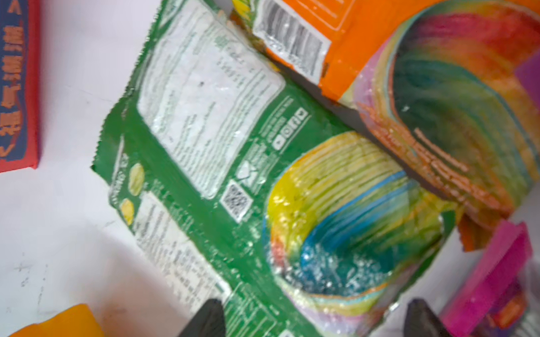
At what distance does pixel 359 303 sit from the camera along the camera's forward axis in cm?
11.9

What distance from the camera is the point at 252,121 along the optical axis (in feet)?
0.407

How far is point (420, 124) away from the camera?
0.095m

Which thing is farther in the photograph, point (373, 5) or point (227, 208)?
point (227, 208)

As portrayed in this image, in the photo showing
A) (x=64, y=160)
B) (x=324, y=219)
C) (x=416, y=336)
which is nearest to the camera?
(x=416, y=336)

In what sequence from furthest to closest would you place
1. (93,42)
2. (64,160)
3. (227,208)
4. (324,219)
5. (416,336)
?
(64,160) > (93,42) > (227,208) > (324,219) > (416,336)

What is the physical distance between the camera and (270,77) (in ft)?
0.404

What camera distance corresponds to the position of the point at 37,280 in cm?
27.9

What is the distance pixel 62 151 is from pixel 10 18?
0.078m

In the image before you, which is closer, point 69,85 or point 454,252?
point 454,252

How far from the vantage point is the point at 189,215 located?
0.500 feet

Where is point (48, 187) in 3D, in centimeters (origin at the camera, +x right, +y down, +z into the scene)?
(-14.8, 1.0, 25.2)

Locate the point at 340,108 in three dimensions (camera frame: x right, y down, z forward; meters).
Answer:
(0.027, -0.022, 0.124)

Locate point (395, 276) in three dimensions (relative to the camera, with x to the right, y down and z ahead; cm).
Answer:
(4.2, 3.3, 11.1)

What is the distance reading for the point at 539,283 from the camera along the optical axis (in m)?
0.104

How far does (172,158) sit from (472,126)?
0.386 ft

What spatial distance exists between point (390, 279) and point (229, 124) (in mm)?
77

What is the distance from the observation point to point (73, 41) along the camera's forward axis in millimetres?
215

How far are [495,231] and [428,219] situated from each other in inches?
0.81

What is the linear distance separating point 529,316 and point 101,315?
0.243 m

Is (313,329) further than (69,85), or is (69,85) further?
(69,85)

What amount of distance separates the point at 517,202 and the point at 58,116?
25.7cm

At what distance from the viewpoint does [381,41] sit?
0.093 metres
